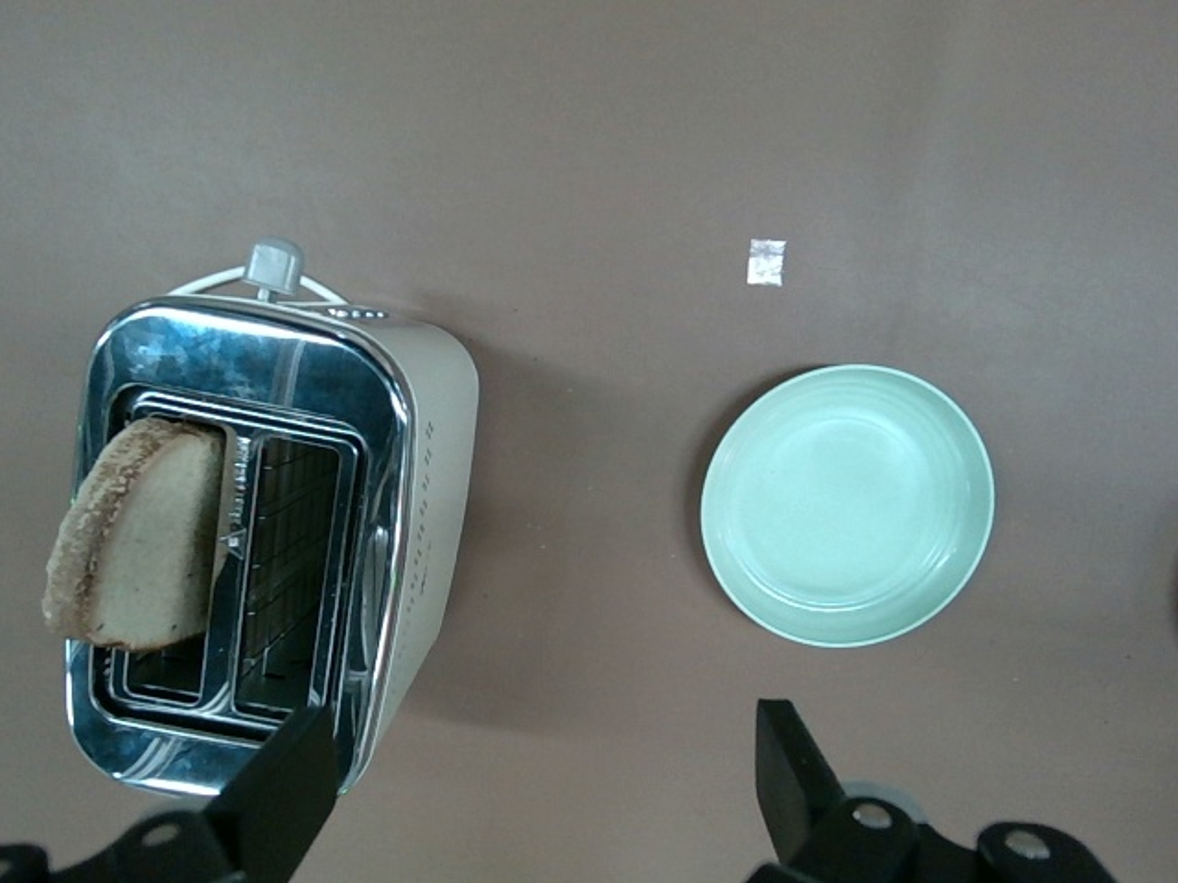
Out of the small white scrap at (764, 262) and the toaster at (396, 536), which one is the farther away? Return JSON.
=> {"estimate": "small white scrap"}
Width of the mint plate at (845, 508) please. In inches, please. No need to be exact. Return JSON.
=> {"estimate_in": 8}
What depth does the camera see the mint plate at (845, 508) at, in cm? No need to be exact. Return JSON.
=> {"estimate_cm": 50}
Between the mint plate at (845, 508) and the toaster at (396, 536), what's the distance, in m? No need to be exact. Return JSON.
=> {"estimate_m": 0.32}
